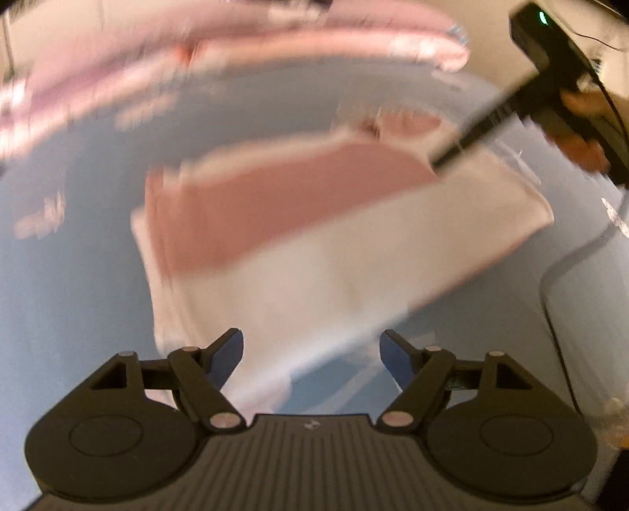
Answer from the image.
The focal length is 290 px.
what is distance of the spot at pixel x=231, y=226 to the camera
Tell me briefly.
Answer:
The spot at pixel x=231, y=226 appears at a camera distance of 254 mm.
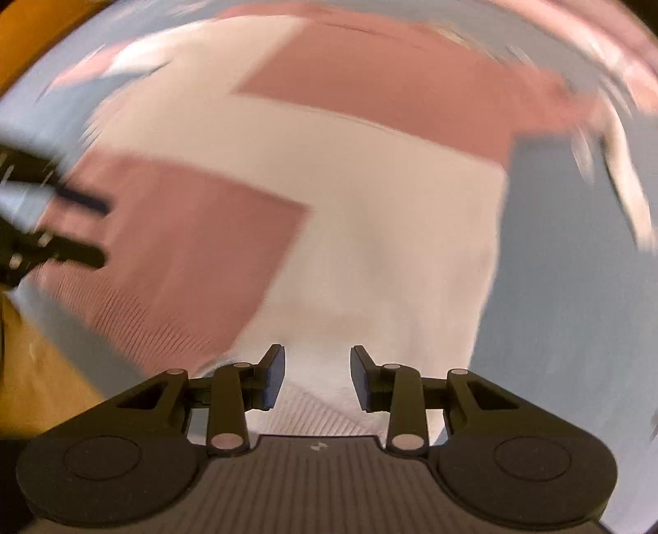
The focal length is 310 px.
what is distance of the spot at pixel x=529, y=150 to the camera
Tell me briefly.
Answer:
The spot at pixel x=529, y=150 appears at a camera distance of 210 mm.
